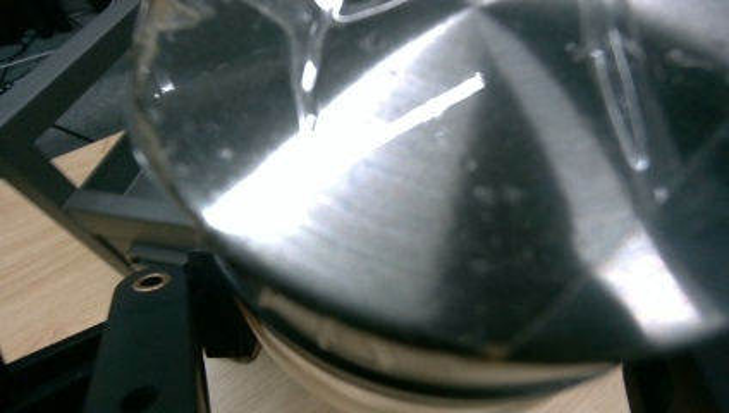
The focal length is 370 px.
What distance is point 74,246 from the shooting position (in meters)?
0.277

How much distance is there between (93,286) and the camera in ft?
0.852

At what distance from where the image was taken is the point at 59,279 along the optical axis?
262mm

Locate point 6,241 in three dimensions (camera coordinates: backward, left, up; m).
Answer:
(-0.280, 0.271, -0.026)

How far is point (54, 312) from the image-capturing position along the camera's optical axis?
249 mm

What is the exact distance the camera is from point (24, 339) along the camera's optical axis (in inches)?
9.43

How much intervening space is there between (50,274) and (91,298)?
0.041 meters

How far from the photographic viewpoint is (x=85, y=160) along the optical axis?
339 mm

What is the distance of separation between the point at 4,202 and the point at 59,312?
12.6cm

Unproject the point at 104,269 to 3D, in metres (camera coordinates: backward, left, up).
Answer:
(-0.267, 0.188, -0.045)

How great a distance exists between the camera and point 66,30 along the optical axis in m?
2.211

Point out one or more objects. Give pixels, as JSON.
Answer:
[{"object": "clear jar", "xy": [447, 191]}]

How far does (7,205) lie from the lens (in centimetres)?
29.9
